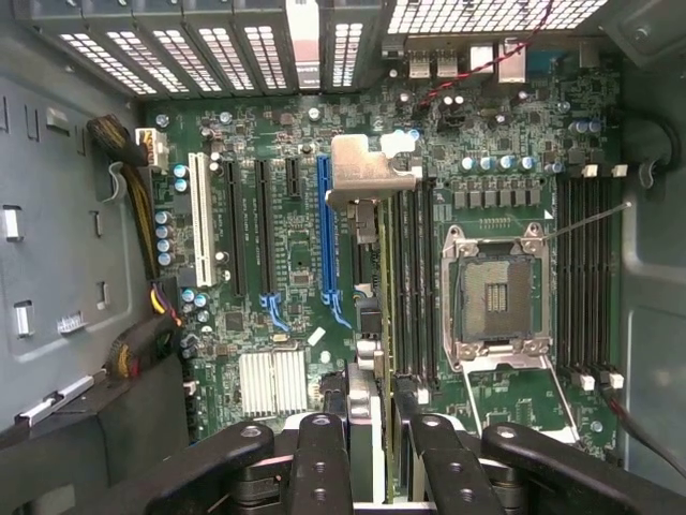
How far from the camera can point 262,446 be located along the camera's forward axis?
0.095m

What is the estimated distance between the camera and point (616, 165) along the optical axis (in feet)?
0.895

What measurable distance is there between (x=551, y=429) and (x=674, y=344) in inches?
3.93

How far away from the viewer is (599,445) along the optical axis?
1.005 ft

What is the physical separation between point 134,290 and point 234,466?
0.207m

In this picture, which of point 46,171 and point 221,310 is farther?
point 221,310

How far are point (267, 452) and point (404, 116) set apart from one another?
24.2 centimetres

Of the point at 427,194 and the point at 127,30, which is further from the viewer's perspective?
the point at 427,194

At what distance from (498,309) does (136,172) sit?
0.253 m

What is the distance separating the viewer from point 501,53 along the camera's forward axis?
9.99 inches

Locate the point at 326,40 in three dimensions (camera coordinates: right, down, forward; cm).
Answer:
(-0.7, -10.7, 20.2)

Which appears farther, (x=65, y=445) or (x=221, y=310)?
(x=221, y=310)

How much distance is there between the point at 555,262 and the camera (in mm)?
294

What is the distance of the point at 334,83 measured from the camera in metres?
0.261

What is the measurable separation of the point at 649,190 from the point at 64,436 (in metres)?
0.349

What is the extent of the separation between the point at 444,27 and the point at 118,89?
19.5 centimetres

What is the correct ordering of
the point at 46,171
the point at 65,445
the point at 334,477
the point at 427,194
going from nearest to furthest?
the point at 334,477, the point at 65,445, the point at 46,171, the point at 427,194

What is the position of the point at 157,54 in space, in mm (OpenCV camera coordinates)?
(-91, -103, 206)

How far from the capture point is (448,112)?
0.281m

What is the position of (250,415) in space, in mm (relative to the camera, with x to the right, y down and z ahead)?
(-62, 104, 287)

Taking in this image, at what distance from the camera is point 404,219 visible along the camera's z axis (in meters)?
0.285

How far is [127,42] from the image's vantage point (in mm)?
192

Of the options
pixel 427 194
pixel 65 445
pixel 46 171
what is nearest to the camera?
pixel 65 445
